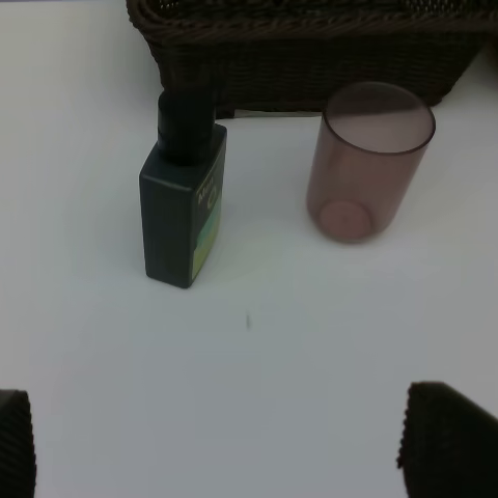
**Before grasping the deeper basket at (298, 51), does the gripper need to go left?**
no

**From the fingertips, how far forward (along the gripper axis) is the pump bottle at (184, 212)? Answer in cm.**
About 23.2 centimetres, forward only.

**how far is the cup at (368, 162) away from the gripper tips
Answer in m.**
Roughly 0.285 metres.

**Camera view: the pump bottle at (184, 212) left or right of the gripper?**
Easy: left.

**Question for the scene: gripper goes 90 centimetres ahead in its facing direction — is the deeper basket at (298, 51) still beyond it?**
no

